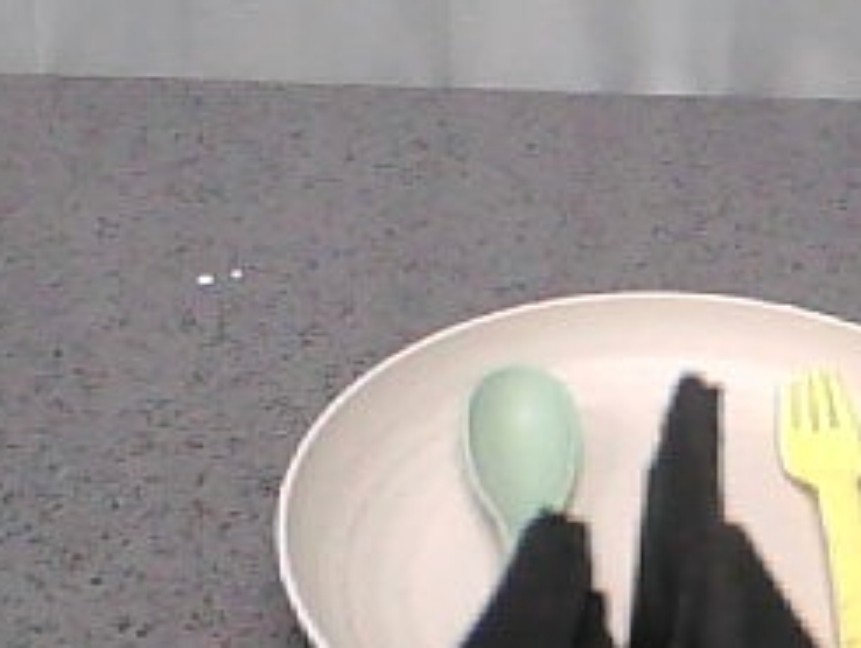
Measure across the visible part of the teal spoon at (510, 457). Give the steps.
Physical size: about 3.3 cm
Edge pixels: (467, 457), (579, 457)
Apparent size = 579 - 467 = 112 px
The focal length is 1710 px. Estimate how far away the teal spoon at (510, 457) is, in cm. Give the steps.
Distance from the camera = focal length * physical size / apparent size = 1710 * 3.3 / 112 = 50.4 cm
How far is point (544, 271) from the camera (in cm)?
64.0
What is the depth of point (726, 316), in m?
0.561
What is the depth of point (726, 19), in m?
0.775
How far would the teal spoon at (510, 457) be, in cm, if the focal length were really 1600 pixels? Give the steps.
Distance from the camera = focal length * physical size / apparent size = 1600 * 3.3 / 112 = 47.1 cm
